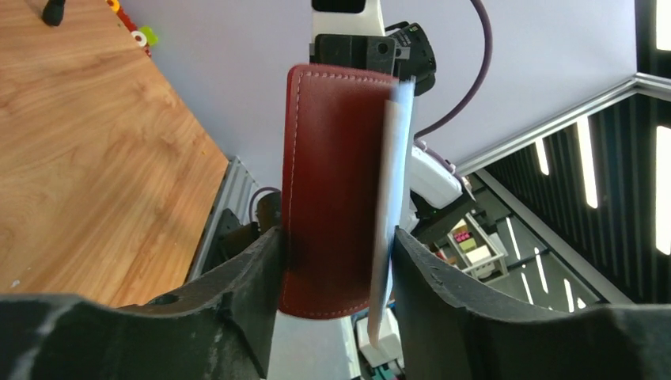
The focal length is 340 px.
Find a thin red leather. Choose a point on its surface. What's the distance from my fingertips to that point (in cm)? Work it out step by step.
Where the fingertips would meet: at (338, 233), depth ≈ 14.9 cm
Thin red leather: at (336, 95), depth ≈ 12.7 cm
Forward = object depth − fingertip depth = 12.7 − 14.9 = -2.2 cm
Right of the fingertips ≈ 0.0 cm
Down from the fingertips ≈ -5.4 cm
Straight-line distance = √(forward² + right² + down²) = √((-2.2)² + 0.0² + (-5.4)²) = 5.8 cm
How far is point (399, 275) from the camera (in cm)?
12.4
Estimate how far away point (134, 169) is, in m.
0.43
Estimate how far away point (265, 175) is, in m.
0.82
